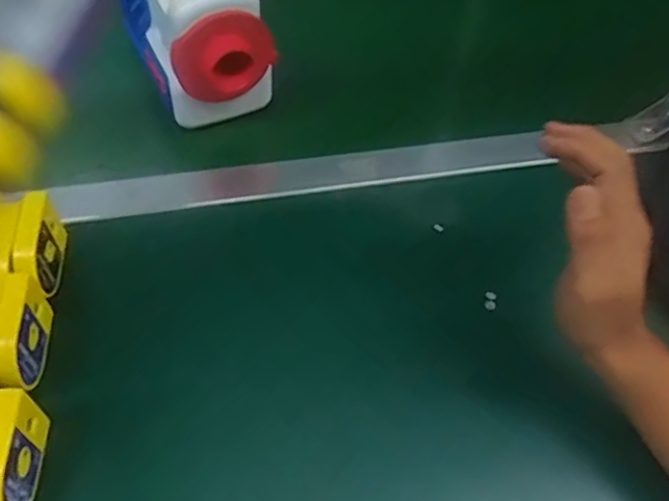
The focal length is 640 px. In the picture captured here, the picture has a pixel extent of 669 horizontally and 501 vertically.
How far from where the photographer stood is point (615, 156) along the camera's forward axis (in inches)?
15.20

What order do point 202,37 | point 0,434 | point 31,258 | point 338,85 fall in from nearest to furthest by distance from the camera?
point 0,434, point 31,258, point 202,37, point 338,85

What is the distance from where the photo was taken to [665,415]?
0.399 metres

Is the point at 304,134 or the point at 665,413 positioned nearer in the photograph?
the point at 665,413

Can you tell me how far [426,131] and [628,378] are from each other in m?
0.840

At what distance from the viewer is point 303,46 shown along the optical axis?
3.440 feet

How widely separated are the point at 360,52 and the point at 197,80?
582 mm

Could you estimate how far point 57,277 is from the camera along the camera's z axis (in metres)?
0.477

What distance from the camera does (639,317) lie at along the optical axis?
389 millimetres

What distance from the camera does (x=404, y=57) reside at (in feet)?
3.470

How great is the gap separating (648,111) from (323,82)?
1.963 feet

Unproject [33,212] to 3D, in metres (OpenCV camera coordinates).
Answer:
(-0.221, -0.028, 0.459)

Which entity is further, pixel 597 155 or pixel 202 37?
pixel 202 37

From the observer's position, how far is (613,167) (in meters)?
0.383

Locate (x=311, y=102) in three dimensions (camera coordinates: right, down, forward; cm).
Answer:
(-4.1, -26.5, 113.0)

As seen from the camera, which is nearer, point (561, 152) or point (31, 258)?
point (561, 152)

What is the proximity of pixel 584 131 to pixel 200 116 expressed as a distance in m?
0.342

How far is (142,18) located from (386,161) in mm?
268

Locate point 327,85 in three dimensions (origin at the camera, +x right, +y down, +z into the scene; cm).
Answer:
(-1.3, -28.8, 110.7)

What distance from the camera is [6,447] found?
0.367m

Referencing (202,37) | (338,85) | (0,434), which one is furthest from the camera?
(338,85)

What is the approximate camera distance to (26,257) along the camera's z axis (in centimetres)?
43.9

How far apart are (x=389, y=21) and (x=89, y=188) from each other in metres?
0.624
